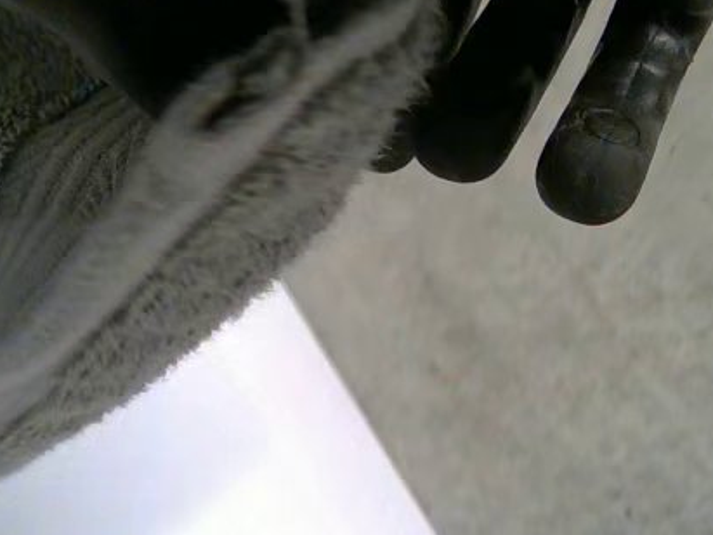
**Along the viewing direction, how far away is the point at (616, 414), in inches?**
approx. 28.2 in

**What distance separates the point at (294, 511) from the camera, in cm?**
approx. 66.1 cm

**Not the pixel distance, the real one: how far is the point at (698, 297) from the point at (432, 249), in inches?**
approx. 10.8 in

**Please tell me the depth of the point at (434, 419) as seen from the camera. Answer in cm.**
approx. 79.5 cm

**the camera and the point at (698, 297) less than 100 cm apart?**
yes

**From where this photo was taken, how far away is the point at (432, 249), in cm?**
approx. 76.1 cm

